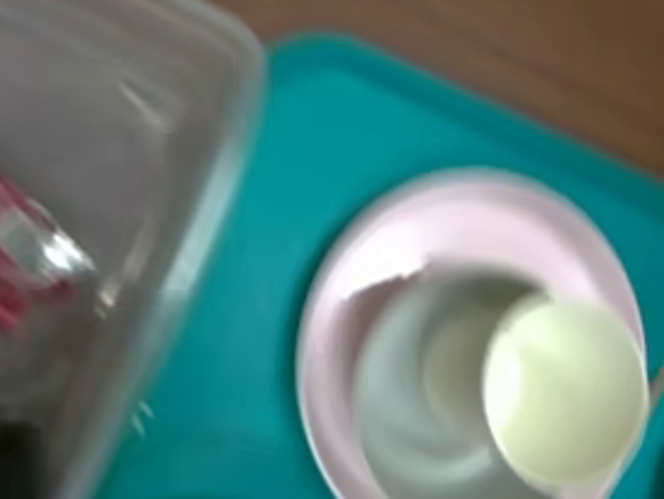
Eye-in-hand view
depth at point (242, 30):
0.274 m
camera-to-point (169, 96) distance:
0.366 m
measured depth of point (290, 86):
0.383 m
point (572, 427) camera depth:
0.318 m
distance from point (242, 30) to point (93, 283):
0.143 m
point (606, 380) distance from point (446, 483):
0.106 m
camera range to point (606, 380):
0.323 m
